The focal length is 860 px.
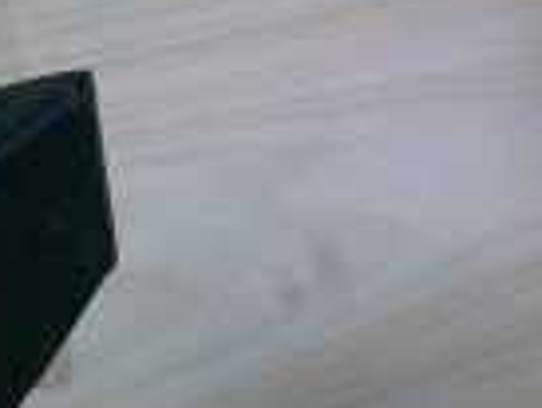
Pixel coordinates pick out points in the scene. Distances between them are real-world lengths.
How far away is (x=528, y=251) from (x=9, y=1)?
0.396ft

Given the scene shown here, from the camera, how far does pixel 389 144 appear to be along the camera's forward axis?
0.17 m

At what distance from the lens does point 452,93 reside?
0.18m

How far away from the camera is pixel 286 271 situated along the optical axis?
0.17 metres

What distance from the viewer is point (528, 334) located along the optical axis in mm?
158

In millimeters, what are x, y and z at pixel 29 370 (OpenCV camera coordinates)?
(-20, 14, 83)

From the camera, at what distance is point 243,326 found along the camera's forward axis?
164mm

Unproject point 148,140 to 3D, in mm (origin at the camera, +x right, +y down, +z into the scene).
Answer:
(-23, -13, 180)

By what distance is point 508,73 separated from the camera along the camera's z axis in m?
0.18

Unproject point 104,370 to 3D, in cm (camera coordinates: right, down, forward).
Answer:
(-2.7, 2.8, 16.4)

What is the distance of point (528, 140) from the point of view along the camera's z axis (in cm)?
17.2

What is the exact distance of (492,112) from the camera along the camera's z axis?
0.17 meters

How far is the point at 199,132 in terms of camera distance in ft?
0.59
